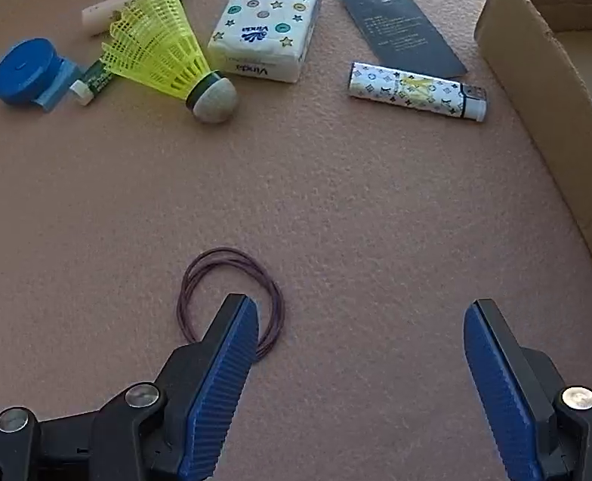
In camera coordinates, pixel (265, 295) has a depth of 21.7 centimeters.
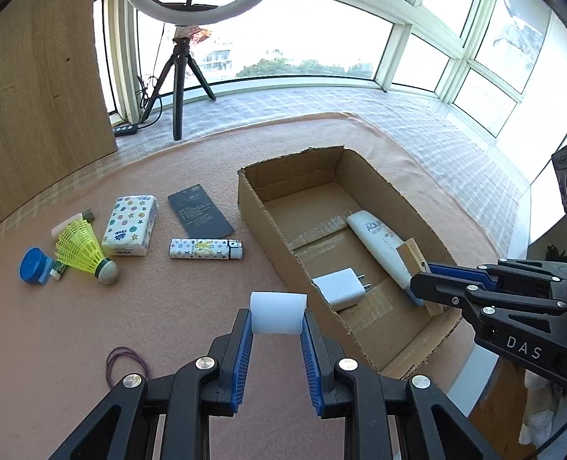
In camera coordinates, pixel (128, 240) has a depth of 22.3 centimeters.
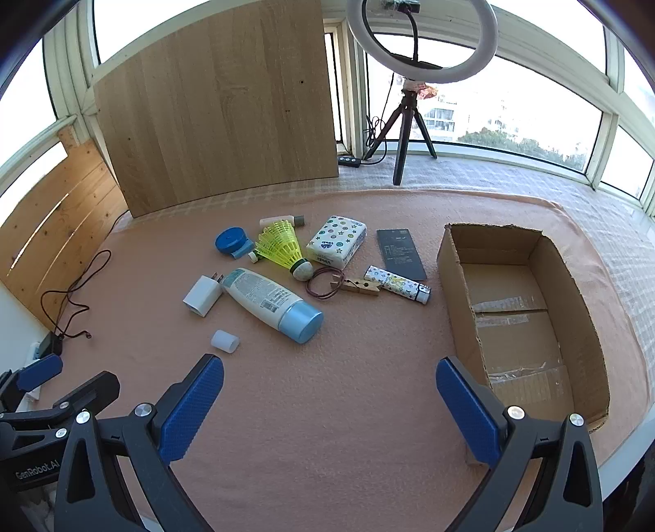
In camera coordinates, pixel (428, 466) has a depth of 17.2 centimeters.
